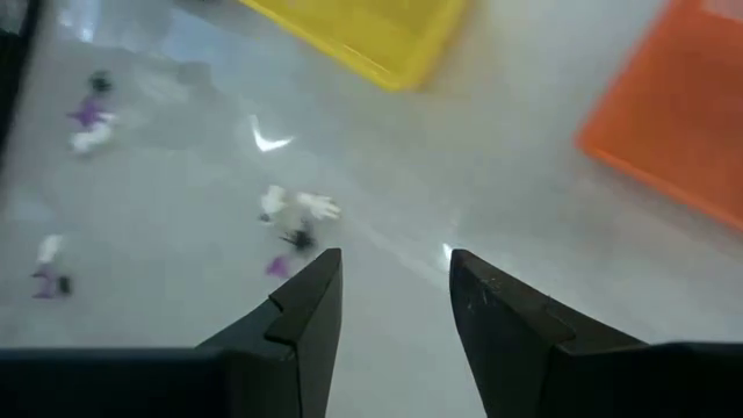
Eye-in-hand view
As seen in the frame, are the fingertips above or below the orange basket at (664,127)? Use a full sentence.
In the frame, the fingertips are below the orange basket at (664,127).
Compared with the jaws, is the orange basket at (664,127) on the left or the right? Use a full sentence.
The orange basket at (664,127) lies to the gripper's right.
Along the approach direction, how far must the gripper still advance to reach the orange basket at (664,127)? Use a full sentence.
The forward distance from the fingertips along the tool axis to the orange basket at (664,127) is 12.5 centimeters.
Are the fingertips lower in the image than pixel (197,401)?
No.
